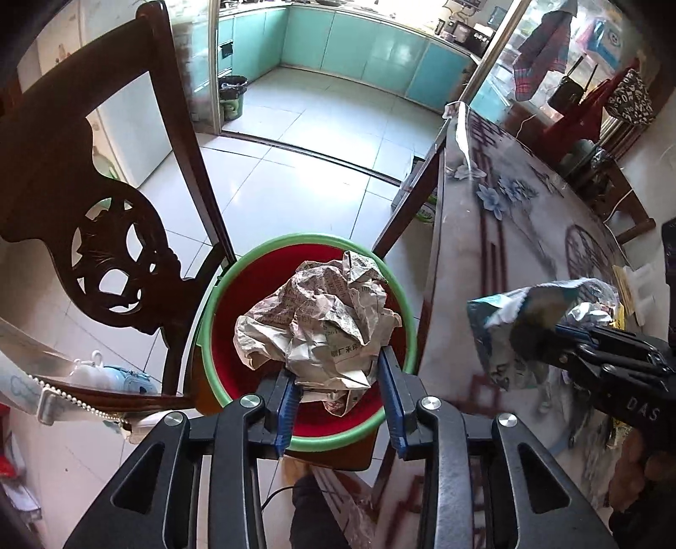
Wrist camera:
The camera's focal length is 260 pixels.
Given the table at (507, 211) and the crumpled newspaper ball at (320, 330), the farther one from the lens is the table.
Looking through the camera, the wrapper at (507, 321) is about 10.9 centimeters away.
Along the camera's viewing axis, point (178, 329) is 38.8 centimeters out.
In the real scene, point (467, 406) and point (271, 130) are separated by 170.8 centimeters, point to point.
Measured in 3D, the distance from the table at (507, 211) to the crumpled newspaper ball at (320, 330) is 37.1 centimeters.
Point (487, 194) appears at a camera distance of 32.7 centimeters.
Seen from the camera, point (375, 370) lies at a depth of 10.6 centimeters.
The distance from the camera to point (467, 406) is 19.5 centimeters.
